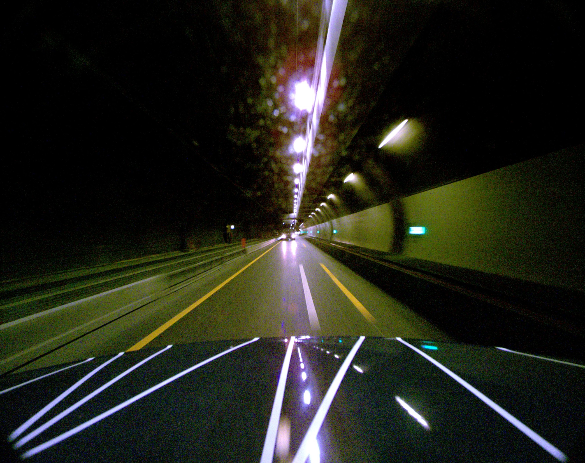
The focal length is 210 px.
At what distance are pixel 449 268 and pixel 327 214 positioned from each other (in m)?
23.7

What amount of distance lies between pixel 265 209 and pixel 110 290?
4151cm

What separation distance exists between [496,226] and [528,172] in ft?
5.37

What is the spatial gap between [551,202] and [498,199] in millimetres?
1171

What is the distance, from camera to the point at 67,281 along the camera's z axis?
8214 mm

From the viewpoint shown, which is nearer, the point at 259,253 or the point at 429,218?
the point at 429,218

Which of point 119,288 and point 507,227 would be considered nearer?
point 507,227

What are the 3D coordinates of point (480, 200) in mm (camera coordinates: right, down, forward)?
(5814, -1044, 6388)

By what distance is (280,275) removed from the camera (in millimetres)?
8027

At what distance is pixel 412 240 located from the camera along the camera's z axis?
33.5 ft

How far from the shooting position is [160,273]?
9.24m

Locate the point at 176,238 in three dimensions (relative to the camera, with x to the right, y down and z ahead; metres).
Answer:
(-10.82, 0.46, 19.00)

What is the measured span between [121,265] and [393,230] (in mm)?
16230

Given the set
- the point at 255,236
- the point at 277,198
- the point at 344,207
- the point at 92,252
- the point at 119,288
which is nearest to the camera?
the point at 119,288

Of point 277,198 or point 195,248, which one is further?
point 277,198

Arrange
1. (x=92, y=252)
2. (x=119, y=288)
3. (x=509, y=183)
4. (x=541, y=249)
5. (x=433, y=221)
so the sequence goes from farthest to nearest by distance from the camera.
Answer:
(x=92, y=252)
(x=433, y=221)
(x=119, y=288)
(x=509, y=183)
(x=541, y=249)

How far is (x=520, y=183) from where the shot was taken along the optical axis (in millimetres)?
5227

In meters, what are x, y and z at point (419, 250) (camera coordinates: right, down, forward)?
(5.83, 0.76, 9.48)

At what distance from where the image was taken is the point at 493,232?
20.0 feet

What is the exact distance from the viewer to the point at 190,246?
21149 mm

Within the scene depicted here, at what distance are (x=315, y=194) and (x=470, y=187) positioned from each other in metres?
14.6

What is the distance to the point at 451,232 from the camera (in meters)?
7.73

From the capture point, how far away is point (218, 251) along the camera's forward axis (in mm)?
19862
